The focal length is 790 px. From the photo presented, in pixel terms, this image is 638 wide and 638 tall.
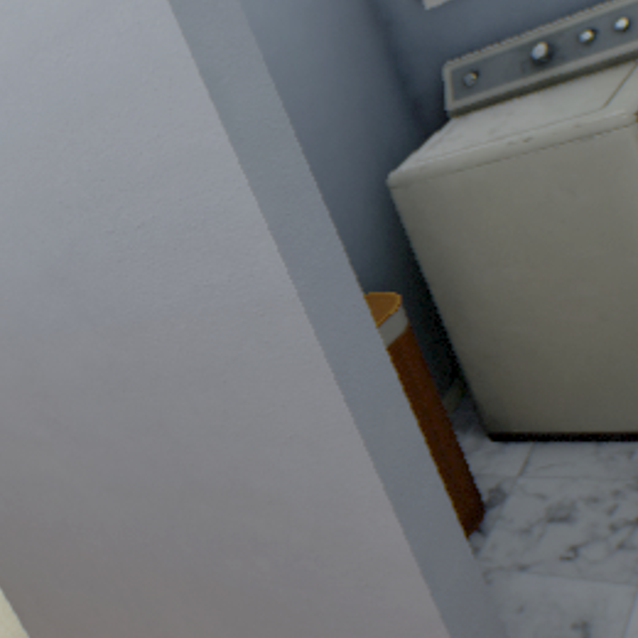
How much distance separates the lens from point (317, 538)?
113 centimetres

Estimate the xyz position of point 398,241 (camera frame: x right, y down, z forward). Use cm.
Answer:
(25, -28, 295)

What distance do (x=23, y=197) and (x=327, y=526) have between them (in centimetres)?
63

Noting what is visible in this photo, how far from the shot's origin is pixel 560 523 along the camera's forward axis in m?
2.37

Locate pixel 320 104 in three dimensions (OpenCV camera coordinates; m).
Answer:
(-0.02, -0.72, 2.65)

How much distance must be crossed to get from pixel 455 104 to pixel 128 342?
2.08 meters

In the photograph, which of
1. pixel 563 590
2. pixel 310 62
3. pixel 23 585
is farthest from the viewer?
pixel 310 62

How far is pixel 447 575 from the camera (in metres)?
1.11

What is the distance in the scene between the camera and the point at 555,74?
8.88ft

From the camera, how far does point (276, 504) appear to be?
1134mm

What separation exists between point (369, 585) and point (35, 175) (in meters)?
0.73

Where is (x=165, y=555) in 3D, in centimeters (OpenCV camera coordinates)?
(-27, 41, 135)

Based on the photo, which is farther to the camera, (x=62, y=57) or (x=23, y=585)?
(x=23, y=585)

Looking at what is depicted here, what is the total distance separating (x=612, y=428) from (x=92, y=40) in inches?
84.3

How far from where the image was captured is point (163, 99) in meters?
0.87

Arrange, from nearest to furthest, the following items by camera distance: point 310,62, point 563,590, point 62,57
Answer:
point 62,57 → point 563,590 → point 310,62

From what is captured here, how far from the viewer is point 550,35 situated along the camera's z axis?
107 inches

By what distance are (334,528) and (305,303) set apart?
0.34 metres

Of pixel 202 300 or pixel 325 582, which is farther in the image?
pixel 325 582

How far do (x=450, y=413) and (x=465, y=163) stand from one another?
1061 mm

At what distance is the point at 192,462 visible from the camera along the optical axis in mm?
1182

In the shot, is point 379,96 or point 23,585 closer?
point 23,585

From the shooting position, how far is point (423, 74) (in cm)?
309
